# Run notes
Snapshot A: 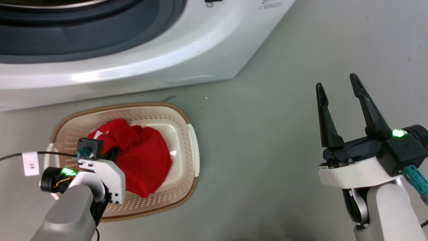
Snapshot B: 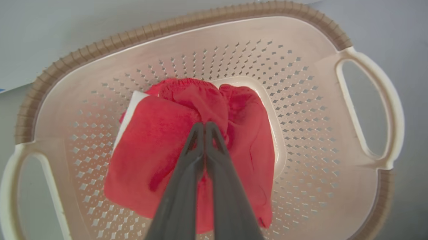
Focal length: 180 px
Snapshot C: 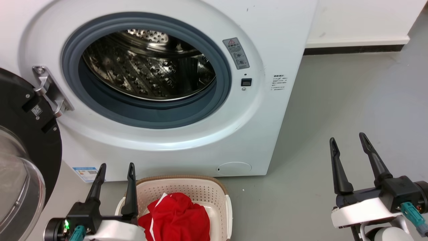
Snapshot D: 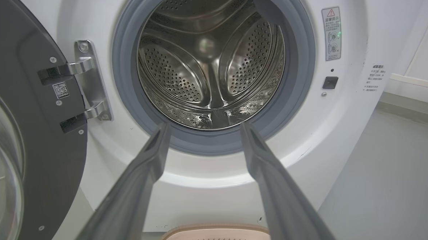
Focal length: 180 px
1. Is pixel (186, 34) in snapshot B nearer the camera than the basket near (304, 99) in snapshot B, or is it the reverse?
pixel (186, 34) in snapshot B
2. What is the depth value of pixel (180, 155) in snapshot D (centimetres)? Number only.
40.1
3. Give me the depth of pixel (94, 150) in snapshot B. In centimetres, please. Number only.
18.6
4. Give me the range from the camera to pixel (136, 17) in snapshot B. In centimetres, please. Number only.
19.0
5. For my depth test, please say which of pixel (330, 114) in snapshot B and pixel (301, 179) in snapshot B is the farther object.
pixel (301, 179) in snapshot B
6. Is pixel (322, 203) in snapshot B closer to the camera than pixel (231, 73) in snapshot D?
Yep
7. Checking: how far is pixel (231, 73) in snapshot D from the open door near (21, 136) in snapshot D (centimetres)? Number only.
61.4
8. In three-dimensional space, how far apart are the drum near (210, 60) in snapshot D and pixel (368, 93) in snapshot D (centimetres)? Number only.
48.6
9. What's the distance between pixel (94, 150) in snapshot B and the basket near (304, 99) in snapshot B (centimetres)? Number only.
27.5
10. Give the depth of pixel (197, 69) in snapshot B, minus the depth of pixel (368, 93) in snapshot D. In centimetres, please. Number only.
-9.4
